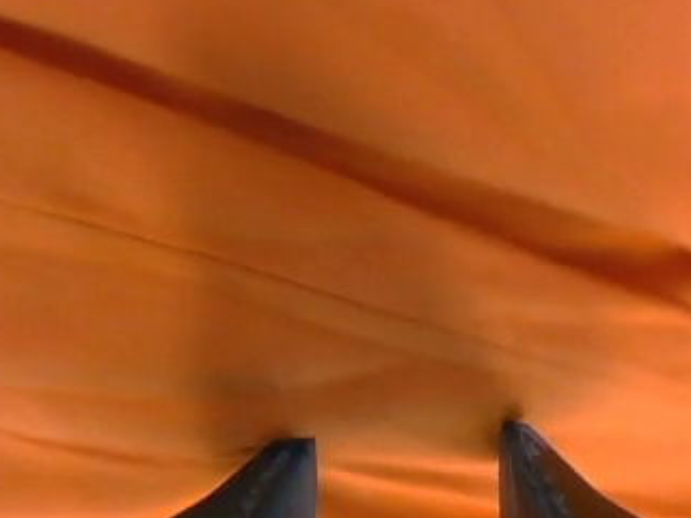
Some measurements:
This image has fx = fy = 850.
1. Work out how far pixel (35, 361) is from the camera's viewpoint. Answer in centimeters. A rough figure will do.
12 centimeters.
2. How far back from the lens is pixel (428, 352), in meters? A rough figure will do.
The depth is 0.13 meters.
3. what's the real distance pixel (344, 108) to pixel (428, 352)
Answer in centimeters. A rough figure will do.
4 centimeters
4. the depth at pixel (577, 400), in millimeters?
That's 144 millimeters.
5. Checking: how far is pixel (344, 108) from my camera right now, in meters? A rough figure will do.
Approximately 0.11 meters.
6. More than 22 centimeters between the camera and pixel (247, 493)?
no
